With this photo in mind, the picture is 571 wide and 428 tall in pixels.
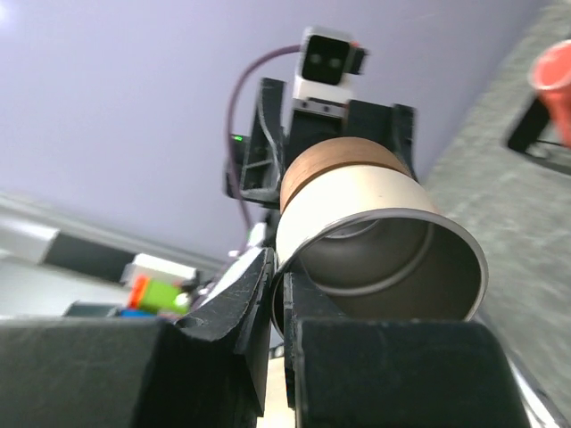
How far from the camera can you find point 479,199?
1.960 feet

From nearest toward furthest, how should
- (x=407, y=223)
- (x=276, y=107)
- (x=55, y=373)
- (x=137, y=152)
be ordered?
(x=55, y=373) → (x=407, y=223) → (x=276, y=107) → (x=137, y=152)

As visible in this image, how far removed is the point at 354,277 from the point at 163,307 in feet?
9.808

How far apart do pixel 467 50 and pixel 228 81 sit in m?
0.444

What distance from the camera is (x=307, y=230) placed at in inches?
4.64

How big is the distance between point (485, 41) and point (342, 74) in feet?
1.589

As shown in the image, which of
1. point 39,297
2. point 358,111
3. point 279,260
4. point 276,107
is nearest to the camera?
point 279,260

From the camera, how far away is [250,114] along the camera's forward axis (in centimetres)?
66.7

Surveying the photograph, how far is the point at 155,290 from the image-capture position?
2977 mm

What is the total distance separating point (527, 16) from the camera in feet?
2.035

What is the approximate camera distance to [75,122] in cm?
66.2

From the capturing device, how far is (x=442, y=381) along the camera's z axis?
0.098 ft

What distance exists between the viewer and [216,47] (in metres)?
0.612

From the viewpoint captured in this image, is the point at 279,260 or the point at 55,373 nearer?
the point at 55,373

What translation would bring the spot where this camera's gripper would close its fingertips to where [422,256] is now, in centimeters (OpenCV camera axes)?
(6.5, 0.2, 1.1)

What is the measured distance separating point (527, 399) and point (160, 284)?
3.024 metres

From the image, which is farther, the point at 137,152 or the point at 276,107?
the point at 137,152

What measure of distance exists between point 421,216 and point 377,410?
9.0cm

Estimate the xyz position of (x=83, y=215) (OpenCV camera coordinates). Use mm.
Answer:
(-459, 7, 764)

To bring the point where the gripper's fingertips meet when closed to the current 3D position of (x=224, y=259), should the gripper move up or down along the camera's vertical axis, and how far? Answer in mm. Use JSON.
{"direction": "down", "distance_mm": 96}

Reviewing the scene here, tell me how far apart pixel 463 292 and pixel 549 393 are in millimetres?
394

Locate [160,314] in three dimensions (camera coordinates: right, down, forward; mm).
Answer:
(-1065, 823, 2812)

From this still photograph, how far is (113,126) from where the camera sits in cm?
66.9

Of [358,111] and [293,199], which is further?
[358,111]

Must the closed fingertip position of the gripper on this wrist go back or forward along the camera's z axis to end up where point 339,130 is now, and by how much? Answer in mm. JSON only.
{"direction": "forward", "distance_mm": 170}

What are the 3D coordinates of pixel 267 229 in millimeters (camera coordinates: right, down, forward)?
(-33, 23, 463)

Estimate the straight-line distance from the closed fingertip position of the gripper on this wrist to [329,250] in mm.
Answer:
36
